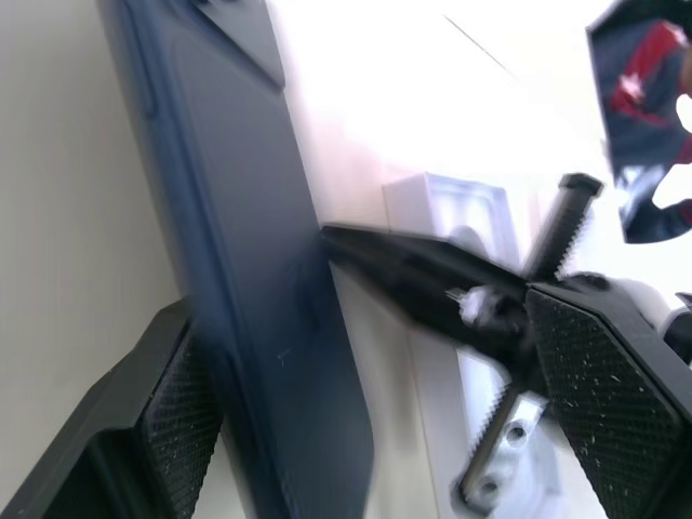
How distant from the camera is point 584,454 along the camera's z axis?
77mm

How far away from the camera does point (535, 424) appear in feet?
0.458

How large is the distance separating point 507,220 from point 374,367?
14.9 centimetres

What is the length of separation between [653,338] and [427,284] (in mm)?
73

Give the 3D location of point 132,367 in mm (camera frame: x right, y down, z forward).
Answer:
(-32, 16, 64)

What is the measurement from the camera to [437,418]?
0.185m

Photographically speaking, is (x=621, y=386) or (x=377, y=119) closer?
(x=621, y=386)

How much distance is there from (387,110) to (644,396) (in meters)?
0.171

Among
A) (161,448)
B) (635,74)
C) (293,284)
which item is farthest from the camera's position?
(635,74)

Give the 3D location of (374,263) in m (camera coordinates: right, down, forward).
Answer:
(0.009, 0.001, 0.137)

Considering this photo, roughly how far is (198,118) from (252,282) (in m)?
0.030

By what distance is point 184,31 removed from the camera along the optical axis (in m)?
0.077

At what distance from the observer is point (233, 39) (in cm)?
10.2

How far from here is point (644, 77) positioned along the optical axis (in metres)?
0.864

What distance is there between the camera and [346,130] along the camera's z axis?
0.177 metres

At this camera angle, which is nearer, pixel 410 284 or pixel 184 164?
pixel 184 164

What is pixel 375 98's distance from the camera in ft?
0.645

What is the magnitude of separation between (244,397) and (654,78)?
43.00 inches

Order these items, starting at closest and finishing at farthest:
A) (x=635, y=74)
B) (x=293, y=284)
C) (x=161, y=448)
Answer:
(x=161, y=448) < (x=293, y=284) < (x=635, y=74)

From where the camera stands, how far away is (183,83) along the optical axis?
0.070 m

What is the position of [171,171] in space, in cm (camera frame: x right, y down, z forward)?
(-2.8, -1.4, 6.7)

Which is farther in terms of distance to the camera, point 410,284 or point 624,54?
point 624,54

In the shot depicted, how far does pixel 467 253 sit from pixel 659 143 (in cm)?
92.5
